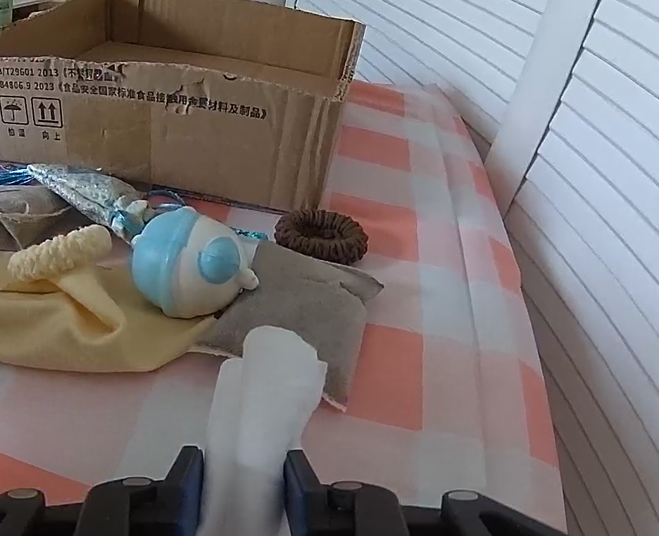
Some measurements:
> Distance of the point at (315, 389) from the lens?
Approx. 14.8 centimetres.
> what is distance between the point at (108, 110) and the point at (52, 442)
Approx. 18.4 centimetres.
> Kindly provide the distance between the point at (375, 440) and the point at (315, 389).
Approx. 6.7 centimetres.
